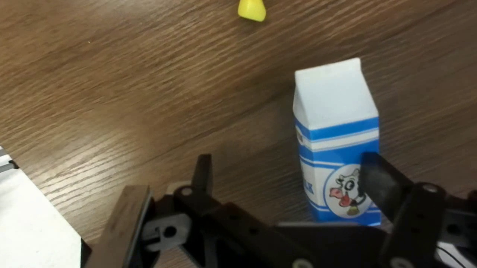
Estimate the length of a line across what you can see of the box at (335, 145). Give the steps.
Real span ≈ 4.3 cm
Opposite edges: (299, 151), (378, 140)
Span in pixels = √((378 − 299)² + (151 − 140)²) = 80 px
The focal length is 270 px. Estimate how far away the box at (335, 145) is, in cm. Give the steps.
Distance from the camera = focal length × real span / span in pixels = 270 × 4.3 / 80 = 14.5 cm
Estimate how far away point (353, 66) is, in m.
0.150
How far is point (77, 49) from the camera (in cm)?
17.6
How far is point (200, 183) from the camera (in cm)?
12.5
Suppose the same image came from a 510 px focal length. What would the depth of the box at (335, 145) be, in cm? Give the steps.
Distance from the camera = focal length × real span / span in pixels = 510 × 4.3 / 80 = 27.4 cm
